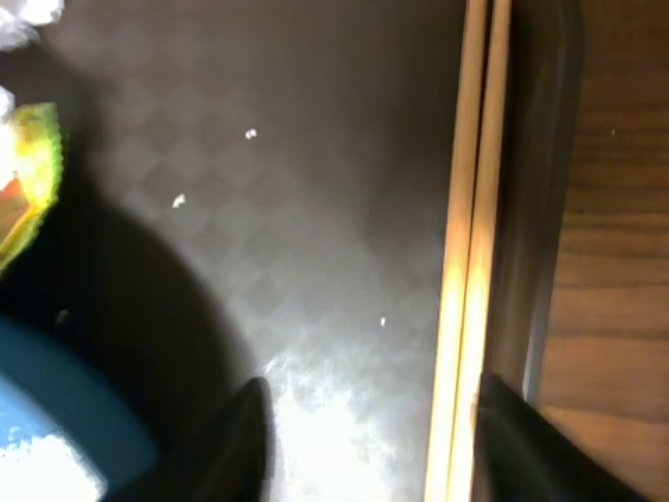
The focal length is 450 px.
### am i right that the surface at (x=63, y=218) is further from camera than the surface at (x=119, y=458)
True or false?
True.

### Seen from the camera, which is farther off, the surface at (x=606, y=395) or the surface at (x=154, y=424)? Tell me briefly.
The surface at (x=154, y=424) sits farther back.

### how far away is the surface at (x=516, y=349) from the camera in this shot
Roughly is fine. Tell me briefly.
Depth: 148mm.

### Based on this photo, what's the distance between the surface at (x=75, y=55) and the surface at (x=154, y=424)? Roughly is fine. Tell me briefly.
Just about 129mm.

